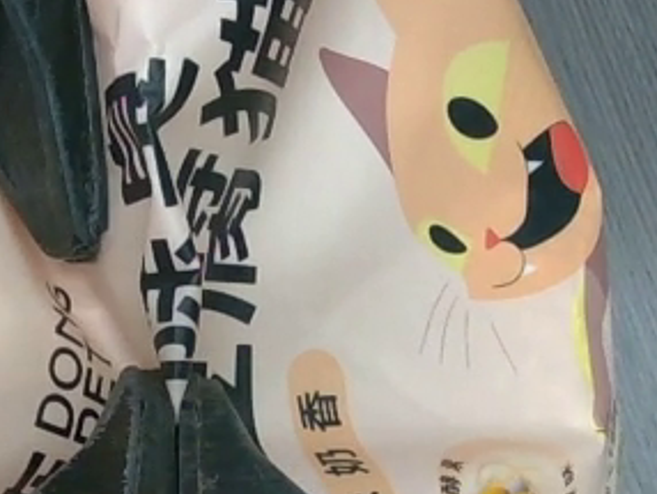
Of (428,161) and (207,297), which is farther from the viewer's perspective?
(428,161)

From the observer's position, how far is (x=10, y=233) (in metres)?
0.154

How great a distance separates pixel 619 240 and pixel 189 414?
0.205 metres

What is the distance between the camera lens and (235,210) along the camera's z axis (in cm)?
15.4

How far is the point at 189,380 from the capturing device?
0.136 meters

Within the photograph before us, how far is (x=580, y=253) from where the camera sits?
0.617ft

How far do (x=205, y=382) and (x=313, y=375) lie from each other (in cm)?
2.9

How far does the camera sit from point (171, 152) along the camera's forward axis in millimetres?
144

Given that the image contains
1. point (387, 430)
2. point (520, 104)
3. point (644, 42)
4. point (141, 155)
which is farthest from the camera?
point (644, 42)

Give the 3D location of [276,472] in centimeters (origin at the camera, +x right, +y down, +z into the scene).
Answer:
(-0.6, 2.5, 9.9)

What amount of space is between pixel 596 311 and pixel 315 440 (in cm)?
6.4

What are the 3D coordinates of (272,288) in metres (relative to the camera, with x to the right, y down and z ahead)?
(-0.010, 0.007, 0.157)

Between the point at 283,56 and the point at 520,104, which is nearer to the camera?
the point at 283,56

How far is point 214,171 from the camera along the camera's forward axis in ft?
0.494

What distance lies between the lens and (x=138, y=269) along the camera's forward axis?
5.69 inches

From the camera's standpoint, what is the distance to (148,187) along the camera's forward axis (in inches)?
5.59

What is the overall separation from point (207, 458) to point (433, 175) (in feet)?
0.301

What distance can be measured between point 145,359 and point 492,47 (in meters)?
0.095

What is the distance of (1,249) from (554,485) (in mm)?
109

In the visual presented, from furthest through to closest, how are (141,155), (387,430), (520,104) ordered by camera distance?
(520,104) → (387,430) → (141,155)

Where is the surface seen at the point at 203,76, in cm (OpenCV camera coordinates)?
(-2.1, -2.8, 14.8)

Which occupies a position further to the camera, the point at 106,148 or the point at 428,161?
the point at 428,161

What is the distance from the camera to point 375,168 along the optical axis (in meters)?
0.173
